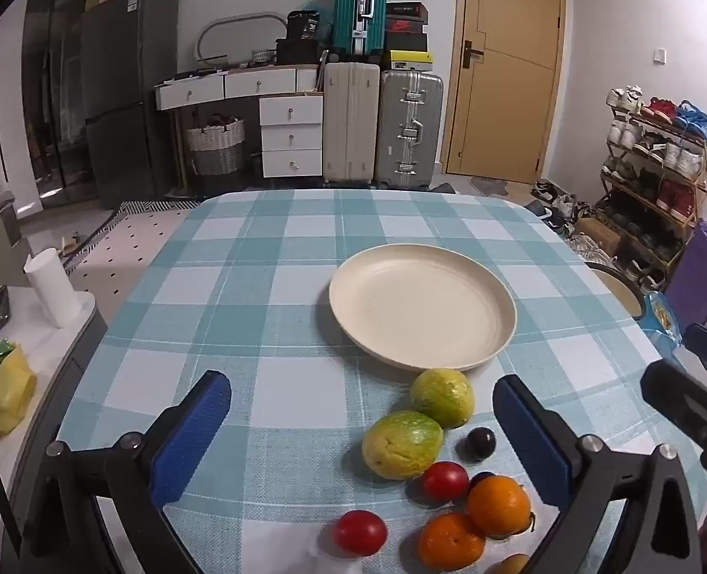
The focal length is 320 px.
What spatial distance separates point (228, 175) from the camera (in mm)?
1944

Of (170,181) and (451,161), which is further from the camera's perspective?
(451,161)

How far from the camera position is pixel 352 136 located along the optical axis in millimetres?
1910

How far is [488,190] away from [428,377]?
2652mm

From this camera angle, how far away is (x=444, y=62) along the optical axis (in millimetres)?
2033

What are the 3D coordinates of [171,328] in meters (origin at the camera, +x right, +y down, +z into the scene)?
(-0.234, 0.054, 0.354)

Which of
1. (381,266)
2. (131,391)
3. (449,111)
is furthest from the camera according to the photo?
(449,111)

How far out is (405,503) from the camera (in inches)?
8.36

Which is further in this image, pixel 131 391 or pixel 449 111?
pixel 449 111

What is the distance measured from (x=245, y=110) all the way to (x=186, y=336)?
7.000 ft

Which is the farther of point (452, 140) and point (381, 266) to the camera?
point (452, 140)

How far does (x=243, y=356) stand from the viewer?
0.335 metres

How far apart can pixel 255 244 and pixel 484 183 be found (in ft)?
8.657

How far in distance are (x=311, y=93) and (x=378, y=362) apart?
189.9 cm

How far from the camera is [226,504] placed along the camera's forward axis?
0.657 feet

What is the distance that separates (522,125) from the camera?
238.4cm

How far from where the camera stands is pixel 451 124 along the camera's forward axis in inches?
94.28

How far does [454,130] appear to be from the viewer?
7.982ft

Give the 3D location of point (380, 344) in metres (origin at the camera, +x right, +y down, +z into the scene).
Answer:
(0.030, 0.065, 0.353)

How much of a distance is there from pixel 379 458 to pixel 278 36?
8.213 feet

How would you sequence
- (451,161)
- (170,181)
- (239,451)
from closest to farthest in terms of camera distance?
(239,451) < (170,181) < (451,161)

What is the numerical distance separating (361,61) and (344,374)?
2.145 m

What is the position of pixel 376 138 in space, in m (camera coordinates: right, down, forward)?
(0.148, -1.001, 1.960)
